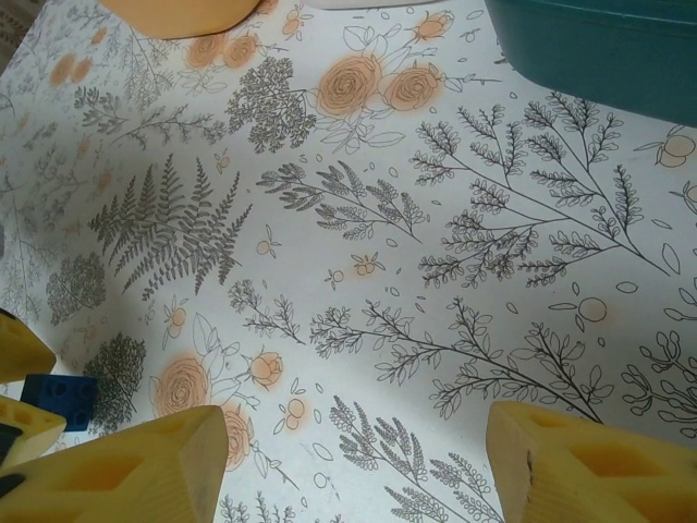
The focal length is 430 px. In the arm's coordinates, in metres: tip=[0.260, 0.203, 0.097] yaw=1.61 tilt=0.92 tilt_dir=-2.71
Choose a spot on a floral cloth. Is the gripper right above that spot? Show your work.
Floral cloth: pixel (318, 223)
Spot straight below the gripper: (452, 426)
Gap right in the picture ~ -0.060 m
Gap up in the picture ~ 0.100 m
Picture right, in the arm's axes = (cos(yaw), sin(yaw)) = (cos(1.61), sin(1.61)) = (-0.039, 0.999)
Picture up, in the arm's axes = (-sin(yaw), cos(yaw)) = (-0.999, -0.039)
Move = gap right * picture right + gap up * picture up = -0.060 * (-0.039, 0.999) + 0.100 * (-0.999, -0.039) = (-0.098, -0.064) m
Target = tip + move = (0.260, 0.203) + (-0.098, -0.064) = (0.162, 0.139) m
Length of the move = sqrt((-0.098)**2 + (-0.064)**2) = 0.117 m
Lined up (within 0.02 m)? 0.117 >= 0.02, so no
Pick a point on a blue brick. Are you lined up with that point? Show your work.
Blue brick: pixel (66, 397)
Spot straight below the gripper: (452, 426)
Gap right in the picture ~ -0.218 m
Gap up in the picture ~ 0.020 m
Picture right, in the arm's axes = (cos(yaw), sin(yaw)) = (cos(1.61), sin(1.61)) = (-0.039, 0.999)
Picture up, in the arm's axes = (-sin(yaw), cos(yaw)) = (-0.999, -0.039)
Move = gap right * picture right + gap up * picture up = -0.218 * (-0.039, 0.999) + 0.020 * (-0.999, -0.039) = (-0.011, -0.219) m
Target = tip + move = (0.260, 0.203) + (-0.011, -0.219) = (0.249, -0.016) m
Length of the move = sqrt((-0.011)**2 + (-0.219)**2) = 0.219 m
Lined up (within 0.02 m)? 0.219 >= 0.02, so no
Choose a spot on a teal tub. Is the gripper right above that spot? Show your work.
Teal tub: pixel (618, 53)
Spot straight below the gripper: (452, 426)
Gap right in the picture ~ 0.075 m
Gap up in the picture ~ 0.106 m
Picture right, in the arm's axes = (cos(yaw), sin(yaw)) = (cos(1.61), sin(1.61)) = (-0.039, 0.999)
Picture up, in the arm's axes = (-sin(yaw), cos(yaw)) = (-0.999, -0.039)
Move = gap right * picture right + gap up * picture up = 0.075 * (-0.039, 0.999) + 0.106 * (-0.999, -0.039) = (-0.109, 0.071) m
Target = tip + move = (0.260, 0.203) + (-0.109, 0.071) = (0.151, 0.274) m
Length of the move = sqrt((-0.109)**2 + 0.071**2) = 0.130 m
Lined up (within 0.02 m)? 0.130 >= 0.02, so no
